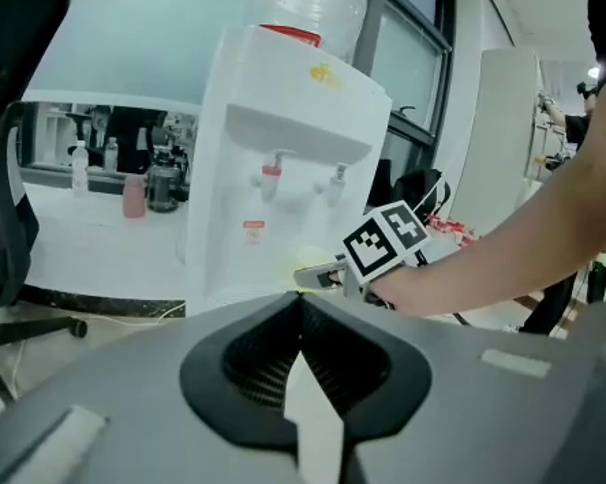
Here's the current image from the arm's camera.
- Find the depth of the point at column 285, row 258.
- ~0.346 metres
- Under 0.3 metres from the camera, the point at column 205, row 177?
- Yes
